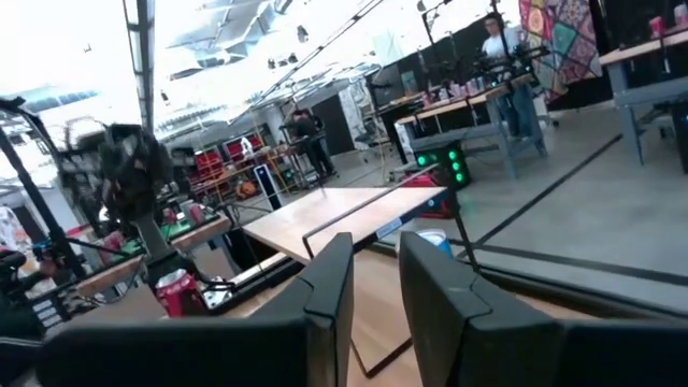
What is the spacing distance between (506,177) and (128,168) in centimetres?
383.3

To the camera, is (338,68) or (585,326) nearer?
(585,326)

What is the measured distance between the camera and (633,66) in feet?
7.86

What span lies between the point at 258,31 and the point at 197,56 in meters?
0.93

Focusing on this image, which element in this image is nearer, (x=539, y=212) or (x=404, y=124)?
(x=539, y=212)

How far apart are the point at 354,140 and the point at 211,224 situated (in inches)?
136.46

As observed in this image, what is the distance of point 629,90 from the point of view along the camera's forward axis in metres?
2.44

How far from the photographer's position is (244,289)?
769 mm

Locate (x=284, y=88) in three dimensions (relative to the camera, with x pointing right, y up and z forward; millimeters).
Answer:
(-858, 1507, 5125)

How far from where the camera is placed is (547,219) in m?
2.56

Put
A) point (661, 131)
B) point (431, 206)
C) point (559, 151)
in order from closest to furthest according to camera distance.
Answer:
point (431, 206) → point (661, 131) → point (559, 151)

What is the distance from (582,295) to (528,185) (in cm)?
332.1

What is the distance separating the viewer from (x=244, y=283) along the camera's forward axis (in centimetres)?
80.7

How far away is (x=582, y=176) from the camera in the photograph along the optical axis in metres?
3.00

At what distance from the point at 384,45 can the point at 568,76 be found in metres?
2.38

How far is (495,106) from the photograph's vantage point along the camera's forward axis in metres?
3.44

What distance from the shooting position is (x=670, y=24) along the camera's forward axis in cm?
228.4

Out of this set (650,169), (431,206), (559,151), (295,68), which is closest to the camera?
(431,206)

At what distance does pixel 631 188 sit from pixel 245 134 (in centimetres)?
437.7

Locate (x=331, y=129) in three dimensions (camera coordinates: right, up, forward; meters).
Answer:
(-0.166, 0.912, 5.150)

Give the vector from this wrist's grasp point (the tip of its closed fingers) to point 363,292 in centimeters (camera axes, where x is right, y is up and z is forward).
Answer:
(2.4, -14.7, 46.4)

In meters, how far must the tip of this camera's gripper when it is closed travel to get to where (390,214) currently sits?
0.32

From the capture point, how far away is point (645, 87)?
2.35m

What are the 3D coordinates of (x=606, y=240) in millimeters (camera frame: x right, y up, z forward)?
(1553, -286, 2040)

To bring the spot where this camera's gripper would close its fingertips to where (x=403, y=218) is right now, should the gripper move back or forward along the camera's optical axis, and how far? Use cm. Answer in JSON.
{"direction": "forward", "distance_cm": 30.8}

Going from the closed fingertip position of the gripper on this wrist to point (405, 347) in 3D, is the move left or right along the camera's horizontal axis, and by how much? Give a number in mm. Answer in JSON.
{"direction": "right", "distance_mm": 64}

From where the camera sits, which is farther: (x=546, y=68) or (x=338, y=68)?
(x=338, y=68)
